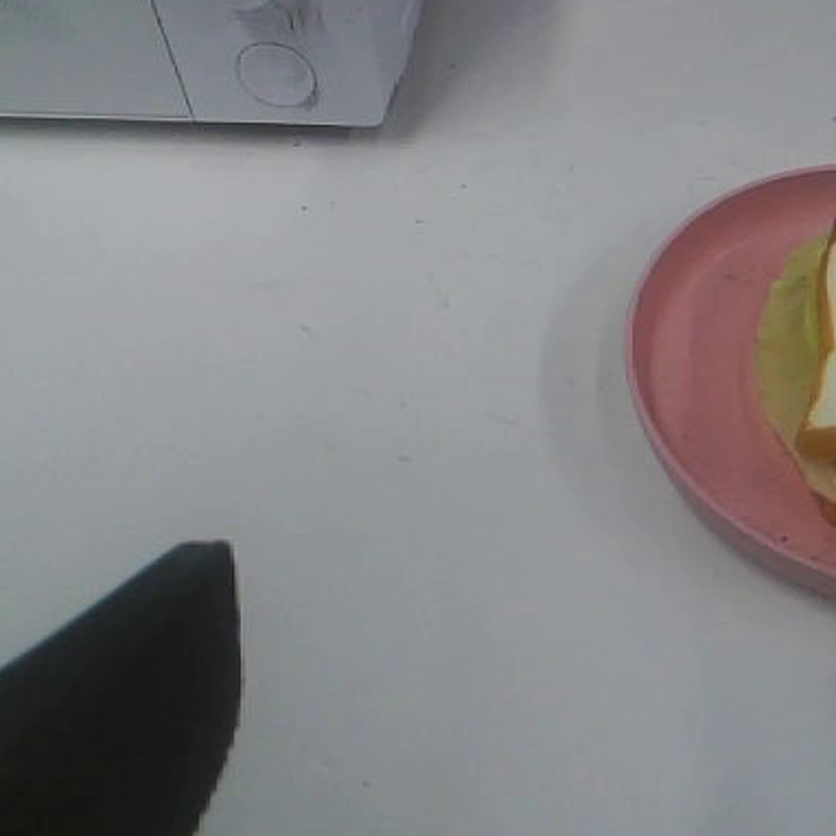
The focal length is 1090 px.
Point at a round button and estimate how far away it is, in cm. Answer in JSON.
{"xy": [274, 71], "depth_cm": 50.5}
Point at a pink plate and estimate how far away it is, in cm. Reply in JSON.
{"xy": [692, 322], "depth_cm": 45.7}
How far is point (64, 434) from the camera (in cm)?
43.3
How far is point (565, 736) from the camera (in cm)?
35.5
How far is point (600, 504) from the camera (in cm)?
41.0
